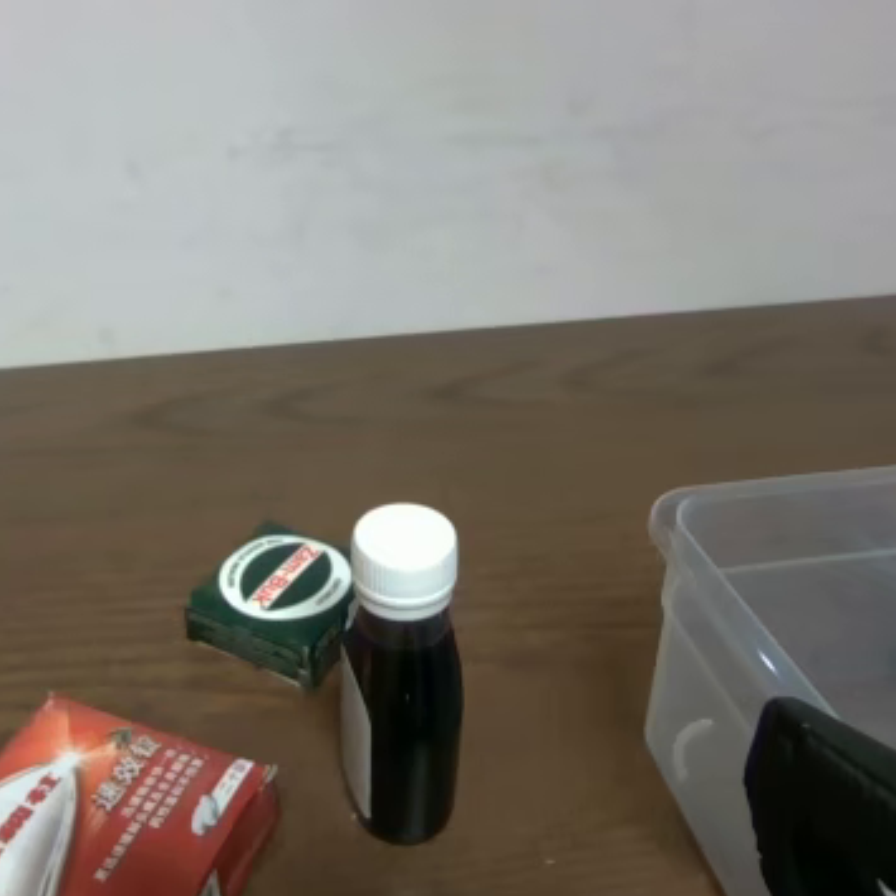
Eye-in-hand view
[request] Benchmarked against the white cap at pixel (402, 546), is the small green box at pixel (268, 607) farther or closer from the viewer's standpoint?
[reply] Farther
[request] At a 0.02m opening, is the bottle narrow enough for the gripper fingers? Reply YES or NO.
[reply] NO
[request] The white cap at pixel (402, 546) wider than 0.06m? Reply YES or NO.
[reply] NO
